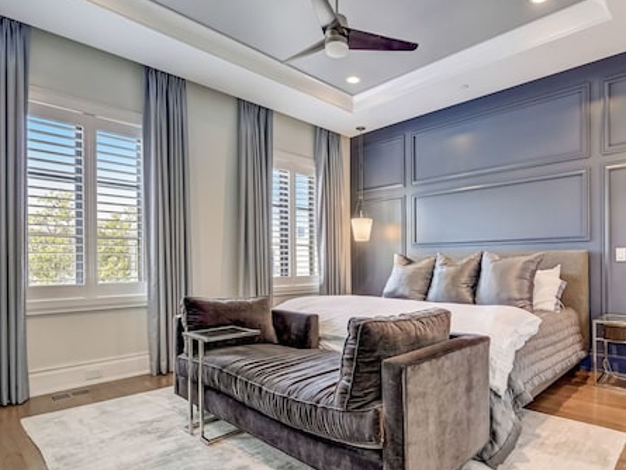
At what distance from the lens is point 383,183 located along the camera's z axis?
5920 mm

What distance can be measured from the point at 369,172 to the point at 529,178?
7.93 feet

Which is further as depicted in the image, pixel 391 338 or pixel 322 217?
pixel 322 217

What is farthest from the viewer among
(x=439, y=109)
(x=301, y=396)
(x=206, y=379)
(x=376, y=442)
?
(x=439, y=109)

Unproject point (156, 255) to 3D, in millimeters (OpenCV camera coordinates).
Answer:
(-1528, 216, 4237)

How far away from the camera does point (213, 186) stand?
4.85 m

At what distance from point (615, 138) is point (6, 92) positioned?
528cm

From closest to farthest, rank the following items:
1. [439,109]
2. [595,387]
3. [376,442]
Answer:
[376,442] < [595,387] < [439,109]

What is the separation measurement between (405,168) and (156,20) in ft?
10.9

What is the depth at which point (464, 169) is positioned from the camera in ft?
16.1

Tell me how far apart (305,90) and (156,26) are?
1668 mm

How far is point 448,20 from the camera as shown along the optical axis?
351 cm

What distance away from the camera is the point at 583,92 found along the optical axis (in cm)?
391

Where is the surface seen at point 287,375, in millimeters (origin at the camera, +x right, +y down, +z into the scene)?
(-131, 770, 2214)

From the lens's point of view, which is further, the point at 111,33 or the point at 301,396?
the point at 111,33

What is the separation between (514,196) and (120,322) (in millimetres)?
4337

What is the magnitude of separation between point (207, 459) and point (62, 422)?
1316mm

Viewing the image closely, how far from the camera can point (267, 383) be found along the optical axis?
2157mm

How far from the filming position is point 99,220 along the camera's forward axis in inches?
161

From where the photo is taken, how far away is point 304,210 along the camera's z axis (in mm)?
5825

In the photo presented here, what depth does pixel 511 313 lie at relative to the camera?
8.46 ft

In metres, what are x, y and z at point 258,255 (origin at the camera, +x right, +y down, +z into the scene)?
(-0.64, 0.26, 5.01)

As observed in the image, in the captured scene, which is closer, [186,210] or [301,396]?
[301,396]
